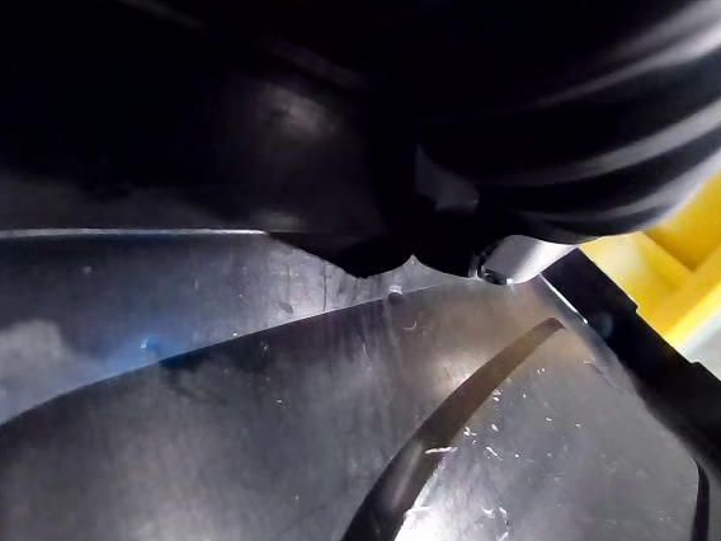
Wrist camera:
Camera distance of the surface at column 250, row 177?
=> Roughly 7.9cm
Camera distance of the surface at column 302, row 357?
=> Roughly 8.4cm
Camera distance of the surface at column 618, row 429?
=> Roughly 13.4cm
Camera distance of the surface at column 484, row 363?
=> Roughly 11.6cm
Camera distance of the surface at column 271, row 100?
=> Roughly 7.2cm
